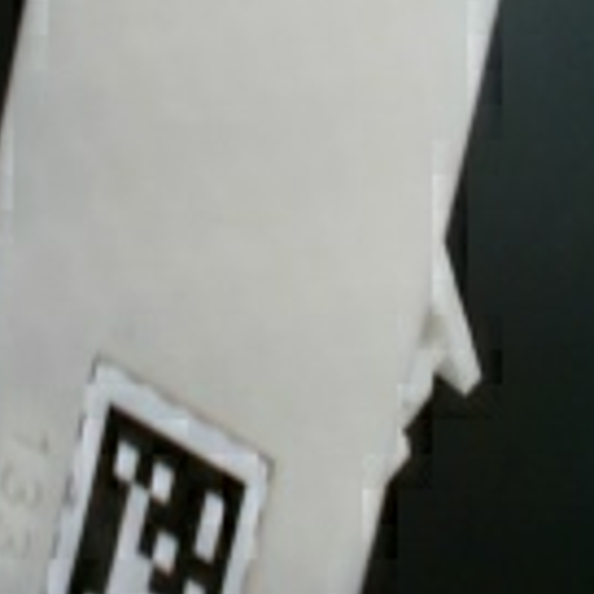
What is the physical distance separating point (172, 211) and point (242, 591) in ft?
0.101

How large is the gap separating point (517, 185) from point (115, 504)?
0.219 meters

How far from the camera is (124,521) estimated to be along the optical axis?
0.288 ft

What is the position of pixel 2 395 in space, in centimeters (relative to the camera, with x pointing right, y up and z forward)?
(-3.6, -0.7, 8.2)

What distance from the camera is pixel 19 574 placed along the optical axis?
84 millimetres

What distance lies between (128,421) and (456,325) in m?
0.071

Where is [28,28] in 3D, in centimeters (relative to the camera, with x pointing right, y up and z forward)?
(-3.2, 1.8, 8.0)

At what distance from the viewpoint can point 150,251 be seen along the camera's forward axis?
0.282 ft

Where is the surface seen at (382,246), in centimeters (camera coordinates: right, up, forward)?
(1.1, 0.4, 9.5)

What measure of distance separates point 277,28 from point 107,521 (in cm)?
4.2

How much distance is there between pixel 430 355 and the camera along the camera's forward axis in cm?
13.6

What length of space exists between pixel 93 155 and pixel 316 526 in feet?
0.134

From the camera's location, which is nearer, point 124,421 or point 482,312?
point 124,421

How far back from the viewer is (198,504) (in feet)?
0.297

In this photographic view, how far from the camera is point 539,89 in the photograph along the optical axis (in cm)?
27.5

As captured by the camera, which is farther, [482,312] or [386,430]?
[482,312]

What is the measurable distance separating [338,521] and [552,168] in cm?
21.0

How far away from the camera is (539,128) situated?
10.86 inches

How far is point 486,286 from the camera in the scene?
27.1 centimetres

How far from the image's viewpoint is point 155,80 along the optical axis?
0.277 ft
